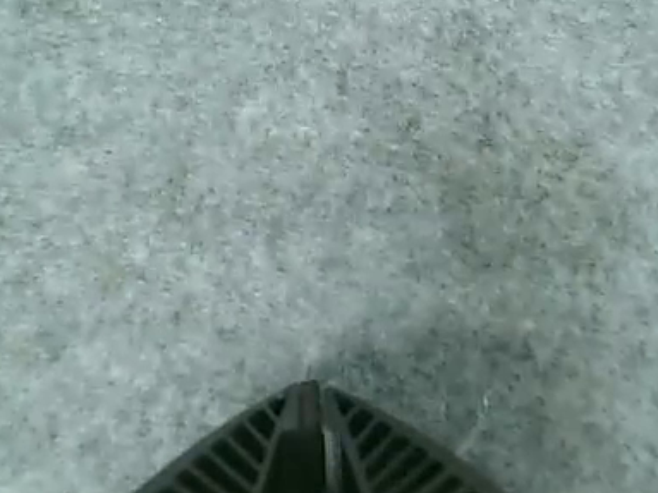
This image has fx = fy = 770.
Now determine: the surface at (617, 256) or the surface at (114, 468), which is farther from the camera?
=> the surface at (617, 256)
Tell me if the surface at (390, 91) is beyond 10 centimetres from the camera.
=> yes
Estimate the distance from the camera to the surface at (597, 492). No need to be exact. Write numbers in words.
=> fifteen centimetres
